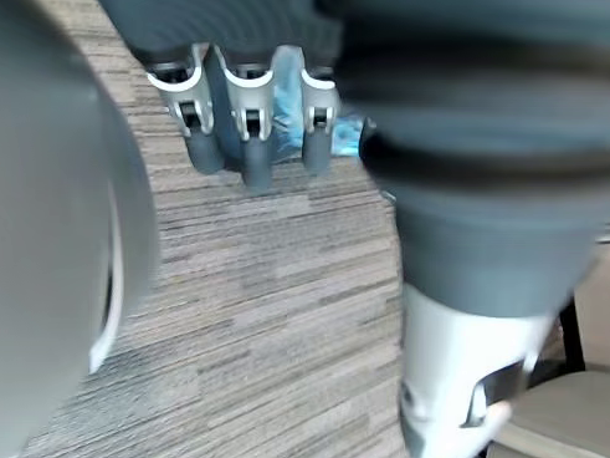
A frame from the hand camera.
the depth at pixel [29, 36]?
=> About 10.6 cm.
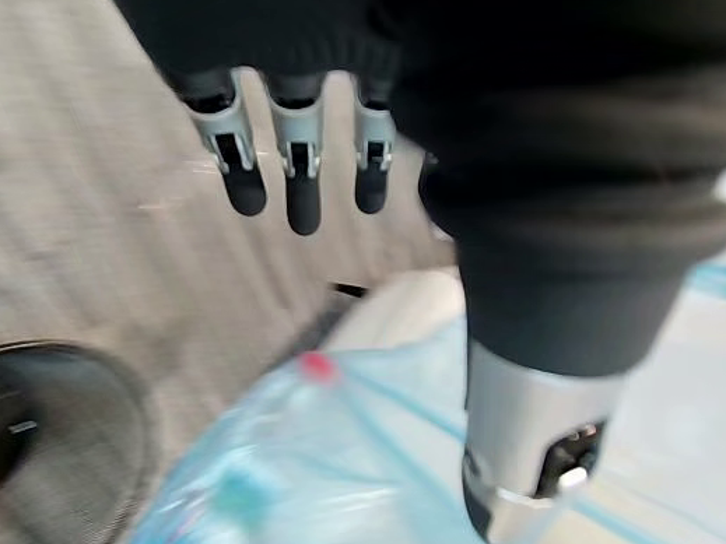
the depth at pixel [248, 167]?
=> About 16.5 cm.
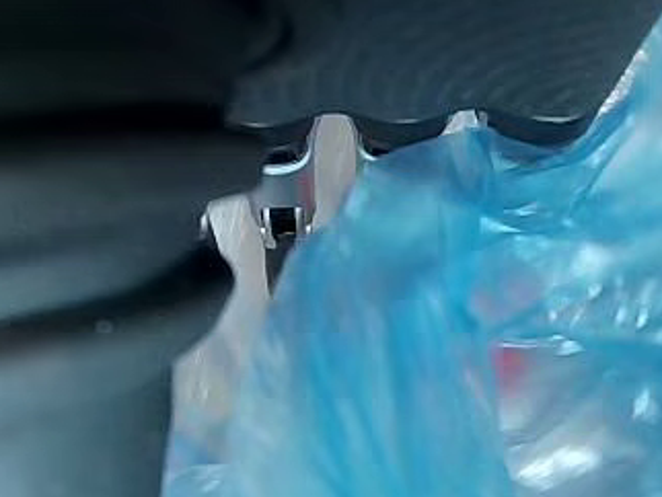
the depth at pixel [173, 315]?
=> About 6.5 cm.
